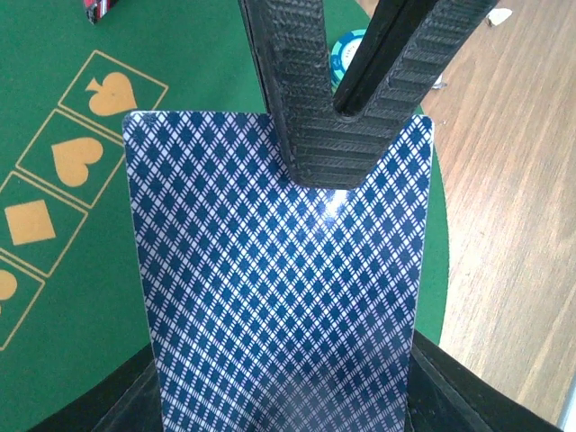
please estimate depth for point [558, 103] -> approx. 22.1 centimeters
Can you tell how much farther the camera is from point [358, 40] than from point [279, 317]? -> approx. 13.3 centimeters
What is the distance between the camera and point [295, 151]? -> approx. 6.5 centimeters
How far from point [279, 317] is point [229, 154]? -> approx. 3.6 centimeters
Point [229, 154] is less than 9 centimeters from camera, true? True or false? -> true
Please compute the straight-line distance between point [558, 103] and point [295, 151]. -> approx. 23.9 centimeters
